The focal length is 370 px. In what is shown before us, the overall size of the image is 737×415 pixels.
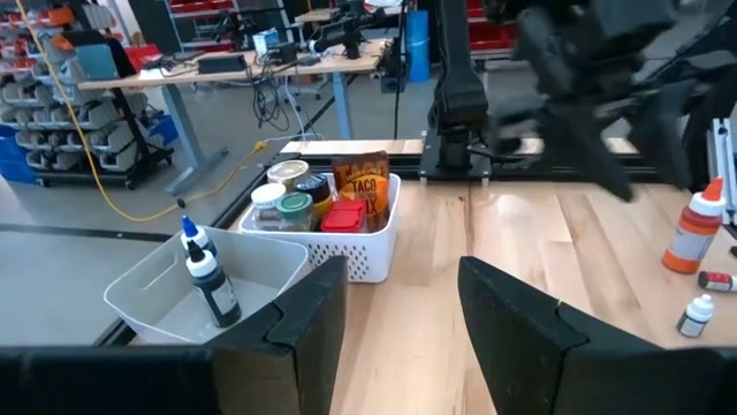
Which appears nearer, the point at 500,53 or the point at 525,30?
the point at 525,30

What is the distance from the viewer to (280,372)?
0.175ft

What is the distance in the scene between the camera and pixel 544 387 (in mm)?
64

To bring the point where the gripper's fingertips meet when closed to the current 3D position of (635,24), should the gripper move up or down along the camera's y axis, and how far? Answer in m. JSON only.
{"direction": "up", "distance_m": 0.145}

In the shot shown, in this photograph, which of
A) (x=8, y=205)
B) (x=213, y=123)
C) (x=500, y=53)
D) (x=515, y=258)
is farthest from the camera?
(x=500, y=53)

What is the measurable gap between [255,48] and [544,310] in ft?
8.821

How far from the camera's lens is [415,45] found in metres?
3.683

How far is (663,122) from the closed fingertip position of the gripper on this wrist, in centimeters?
28.9

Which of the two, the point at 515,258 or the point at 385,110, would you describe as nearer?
the point at 515,258

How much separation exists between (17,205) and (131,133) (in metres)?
0.967

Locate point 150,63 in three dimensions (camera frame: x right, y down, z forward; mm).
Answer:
(-1346, -892, 2247)

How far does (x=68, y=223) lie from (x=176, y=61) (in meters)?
1.269

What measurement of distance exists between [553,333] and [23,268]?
2.800 m

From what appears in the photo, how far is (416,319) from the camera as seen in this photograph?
42.3 cm

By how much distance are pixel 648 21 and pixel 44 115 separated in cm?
336.3

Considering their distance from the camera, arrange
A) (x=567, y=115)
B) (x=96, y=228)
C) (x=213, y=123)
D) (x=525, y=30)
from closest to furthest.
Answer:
(x=567, y=115) → (x=525, y=30) → (x=96, y=228) → (x=213, y=123)

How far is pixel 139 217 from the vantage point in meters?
2.381

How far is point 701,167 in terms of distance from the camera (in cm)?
56.4

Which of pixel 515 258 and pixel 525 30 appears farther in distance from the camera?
pixel 515 258

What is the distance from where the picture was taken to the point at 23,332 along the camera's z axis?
1.642 meters

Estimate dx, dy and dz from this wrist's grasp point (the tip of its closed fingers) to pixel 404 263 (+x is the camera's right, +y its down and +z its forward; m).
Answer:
(0.035, 0.052, 0.394)

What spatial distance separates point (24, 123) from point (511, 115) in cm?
347.3

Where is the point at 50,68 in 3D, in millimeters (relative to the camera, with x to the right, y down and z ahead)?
(-1880, -831, 2159)

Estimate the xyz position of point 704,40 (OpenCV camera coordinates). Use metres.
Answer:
(0.442, -0.225, 0.491)

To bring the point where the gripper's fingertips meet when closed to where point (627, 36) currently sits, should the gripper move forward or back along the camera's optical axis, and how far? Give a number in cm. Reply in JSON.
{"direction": "forward", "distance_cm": 14.9}

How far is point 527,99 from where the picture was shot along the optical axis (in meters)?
0.288

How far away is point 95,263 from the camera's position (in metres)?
2.019
